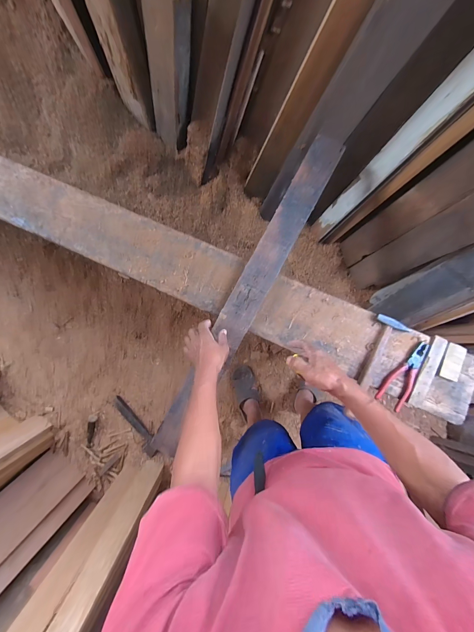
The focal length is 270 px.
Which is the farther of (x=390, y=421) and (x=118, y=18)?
(x=118, y=18)

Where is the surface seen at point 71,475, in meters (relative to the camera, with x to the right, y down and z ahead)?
(-0.837, 0.805, 1.444)

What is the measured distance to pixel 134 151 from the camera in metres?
1.131

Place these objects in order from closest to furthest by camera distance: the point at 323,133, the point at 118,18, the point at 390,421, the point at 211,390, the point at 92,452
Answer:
the point at 390,421
the point at 211,390
the point at 323,133
the point at 118,18
the point at 92,452

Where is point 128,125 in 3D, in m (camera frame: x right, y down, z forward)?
(-0.460, -0.814, 1.134)

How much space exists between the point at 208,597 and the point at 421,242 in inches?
38.57

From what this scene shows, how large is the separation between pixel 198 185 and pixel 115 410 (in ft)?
3.812

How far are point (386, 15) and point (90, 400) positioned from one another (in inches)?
67.89

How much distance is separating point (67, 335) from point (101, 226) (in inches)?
36.41

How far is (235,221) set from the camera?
122.6 centimetres

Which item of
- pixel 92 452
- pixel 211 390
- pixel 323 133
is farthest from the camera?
pixel 92 452

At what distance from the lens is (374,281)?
1174mm

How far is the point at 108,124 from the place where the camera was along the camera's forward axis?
1088 mm

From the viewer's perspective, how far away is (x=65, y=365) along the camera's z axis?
1459 millimetres

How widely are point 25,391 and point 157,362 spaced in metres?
0.698

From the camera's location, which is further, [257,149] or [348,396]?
[257,149]

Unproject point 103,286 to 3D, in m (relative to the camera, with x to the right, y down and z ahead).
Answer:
(-0.711, -0.161, 1.466)

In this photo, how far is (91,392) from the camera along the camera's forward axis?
1.427 metres

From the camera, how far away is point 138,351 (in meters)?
1.441

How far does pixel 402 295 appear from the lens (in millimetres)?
1033

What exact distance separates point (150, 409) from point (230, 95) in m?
1.367

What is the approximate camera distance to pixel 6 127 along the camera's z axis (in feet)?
4.024
